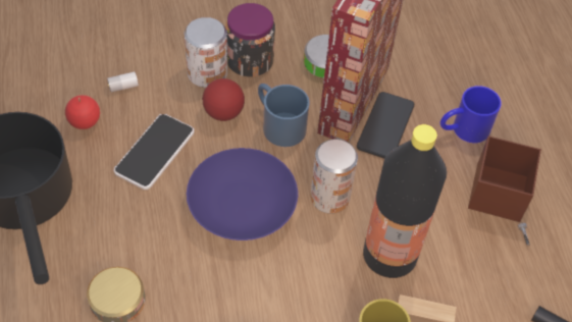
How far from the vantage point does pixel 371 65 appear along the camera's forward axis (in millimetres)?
1408

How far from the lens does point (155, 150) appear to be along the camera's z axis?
1.450m

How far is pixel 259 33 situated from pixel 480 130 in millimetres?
418

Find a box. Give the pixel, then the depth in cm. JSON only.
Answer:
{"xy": [363, 34], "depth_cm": 126.8}

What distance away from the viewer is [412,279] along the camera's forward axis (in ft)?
4.373

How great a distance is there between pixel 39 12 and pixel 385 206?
2.758 ft

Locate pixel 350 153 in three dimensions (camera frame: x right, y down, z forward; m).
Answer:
(0.100, -0.012, 1.321)

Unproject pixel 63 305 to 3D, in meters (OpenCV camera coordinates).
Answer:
(-0.339, 0.220, 1.279)

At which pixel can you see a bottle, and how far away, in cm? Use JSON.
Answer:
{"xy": [404, 205], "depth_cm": 116.8}

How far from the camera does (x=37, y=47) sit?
1590mm

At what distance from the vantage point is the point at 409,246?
1.255 m

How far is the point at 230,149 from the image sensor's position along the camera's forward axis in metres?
1.425

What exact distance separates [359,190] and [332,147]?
5.28 inches

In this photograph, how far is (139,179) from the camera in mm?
1412

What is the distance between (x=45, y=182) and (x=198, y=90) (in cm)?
36.4

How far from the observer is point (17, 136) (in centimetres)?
141.9
